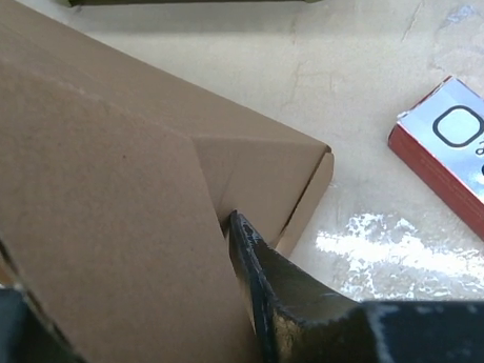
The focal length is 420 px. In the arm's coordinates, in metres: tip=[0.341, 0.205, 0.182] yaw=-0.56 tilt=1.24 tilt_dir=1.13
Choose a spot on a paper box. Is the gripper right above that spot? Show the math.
Paper box: pixel (461, 145)
Spot straight below the gripper: (274, 270)
Offset right in the picture ≈ 0.122 m
Offset up in the picture ≈ 0.063 m
Picture right, in the arm's axes = (cos(yaw), sin(yaw)) = (cos(-0.56), sin(-0.56)) = (0.847, -0.531)
Picture up, in the arm's axes = (-sin(yaw), cos(yaw)) = (0.531, 0.847)
Move = offset right × picture right + offset up × picture up = 0.122 × (0.847, -0.531) + 0.063 × (0.531, 0.847) = (0.137, -0.011) m
New position = tip + move = (0.341, 0.205) + (0.137, -0.011) = (0.478, 0.194) m
Length of the move = √(0.137² + (-0.011)²) = 0.137 m
Lined up (within 0.02 m)? 0.137 ≥ 0.02, so no
